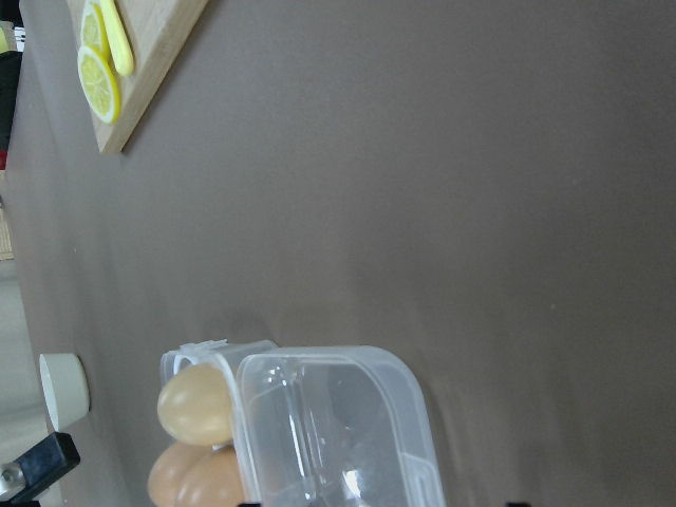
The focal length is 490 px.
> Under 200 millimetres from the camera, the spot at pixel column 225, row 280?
No
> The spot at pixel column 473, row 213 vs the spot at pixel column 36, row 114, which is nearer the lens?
spot at pixel column 473, row 213
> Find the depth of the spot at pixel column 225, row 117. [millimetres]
279
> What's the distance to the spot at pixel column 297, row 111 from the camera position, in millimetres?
226
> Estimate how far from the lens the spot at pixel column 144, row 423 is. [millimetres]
515
